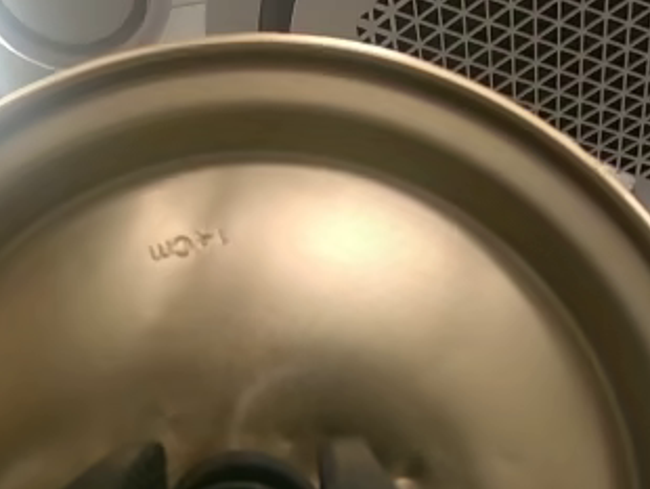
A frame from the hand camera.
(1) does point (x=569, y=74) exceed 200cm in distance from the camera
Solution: no
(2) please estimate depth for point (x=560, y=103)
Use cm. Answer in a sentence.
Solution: The z-distance from the camera to point (x=560, y=103) is 127.5cm.
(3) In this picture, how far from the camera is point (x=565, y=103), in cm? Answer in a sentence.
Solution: Looking through the camera, point (x=565, y=103) is about 127.5cm away.
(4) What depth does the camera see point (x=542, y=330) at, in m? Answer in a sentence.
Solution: The z-distance from the camera to point (x=542, y=330) is 0.153m.
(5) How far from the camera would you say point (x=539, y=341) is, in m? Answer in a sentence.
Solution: Measured from the camera, point (x=539, y=341) is 0.153m away.
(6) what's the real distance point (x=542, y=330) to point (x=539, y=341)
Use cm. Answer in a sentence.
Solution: Measured point to point, point (x=542, y=330) and point (x=539, y=341) are 0.2cm apart.
